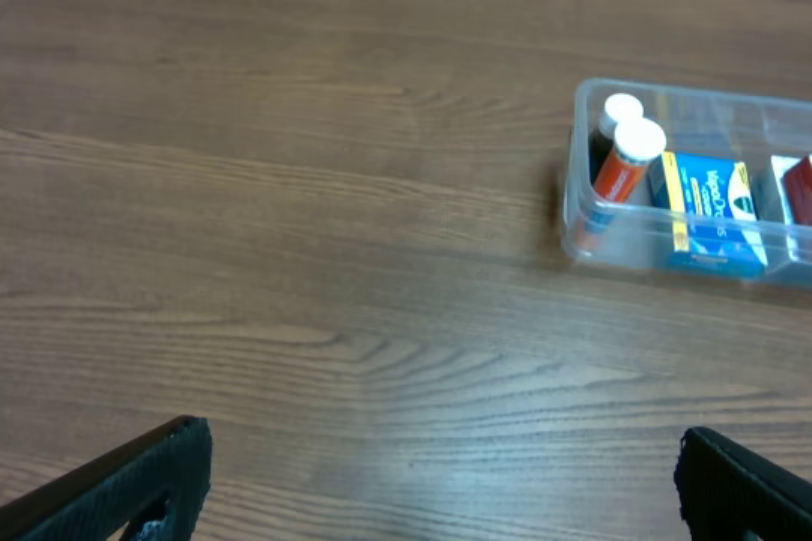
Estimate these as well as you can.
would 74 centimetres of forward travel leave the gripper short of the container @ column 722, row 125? no
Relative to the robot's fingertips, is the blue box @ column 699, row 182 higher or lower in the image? higher
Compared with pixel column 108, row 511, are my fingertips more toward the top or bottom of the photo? top
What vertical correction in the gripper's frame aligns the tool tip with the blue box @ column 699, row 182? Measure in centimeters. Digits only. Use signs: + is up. -4.9
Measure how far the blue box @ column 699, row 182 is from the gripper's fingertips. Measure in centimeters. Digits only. 43.5
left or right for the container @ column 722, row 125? right
